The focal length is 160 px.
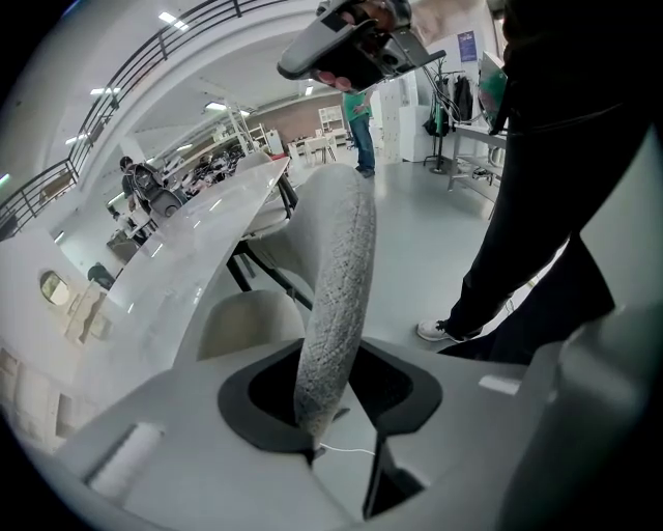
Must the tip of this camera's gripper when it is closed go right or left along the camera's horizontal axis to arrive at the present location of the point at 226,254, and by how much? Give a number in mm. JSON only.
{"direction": "left", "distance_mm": 143}

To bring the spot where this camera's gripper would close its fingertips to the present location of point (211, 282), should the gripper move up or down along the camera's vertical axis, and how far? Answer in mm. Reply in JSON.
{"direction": "up", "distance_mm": 29}

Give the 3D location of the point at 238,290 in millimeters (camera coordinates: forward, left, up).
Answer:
(1151, 707, -238)

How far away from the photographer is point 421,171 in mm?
2025

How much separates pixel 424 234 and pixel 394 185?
41.49 inches

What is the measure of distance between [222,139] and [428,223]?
122.91 inches

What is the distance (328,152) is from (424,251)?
192.11 inches

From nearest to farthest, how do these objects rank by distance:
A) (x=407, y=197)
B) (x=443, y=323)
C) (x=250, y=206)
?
(x=250, y=206) < (x=443, y=323) < (x=407, y=197)

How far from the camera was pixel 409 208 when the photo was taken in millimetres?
1452

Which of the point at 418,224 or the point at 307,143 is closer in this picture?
the point at 418,224

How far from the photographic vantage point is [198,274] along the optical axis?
169 mm

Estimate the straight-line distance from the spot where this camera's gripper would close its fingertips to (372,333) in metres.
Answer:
0.85

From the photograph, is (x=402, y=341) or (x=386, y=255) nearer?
(x=402, y=341)

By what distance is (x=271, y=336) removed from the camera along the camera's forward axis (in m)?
0.36

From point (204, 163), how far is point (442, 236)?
364.6 centimetres

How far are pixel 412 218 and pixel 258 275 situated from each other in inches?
58.82

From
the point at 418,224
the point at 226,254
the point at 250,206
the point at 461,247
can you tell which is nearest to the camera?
the point at 226,254

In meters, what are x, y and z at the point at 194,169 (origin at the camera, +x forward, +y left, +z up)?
(2.040, 2.375, 1.662)

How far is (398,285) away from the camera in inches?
38.52

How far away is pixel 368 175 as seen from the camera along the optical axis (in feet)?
7.27

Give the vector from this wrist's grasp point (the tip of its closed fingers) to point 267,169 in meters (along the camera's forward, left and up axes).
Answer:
(0.467, 0.253, 0.442)

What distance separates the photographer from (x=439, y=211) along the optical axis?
132.6cm

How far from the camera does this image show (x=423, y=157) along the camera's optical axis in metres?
2.23

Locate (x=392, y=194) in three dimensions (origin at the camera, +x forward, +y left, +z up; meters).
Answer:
(1.714, -0.800, 0.816)

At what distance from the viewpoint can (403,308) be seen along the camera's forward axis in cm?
87.7

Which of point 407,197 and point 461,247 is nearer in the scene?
point 461,247

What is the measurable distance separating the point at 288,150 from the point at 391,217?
7.34 meters
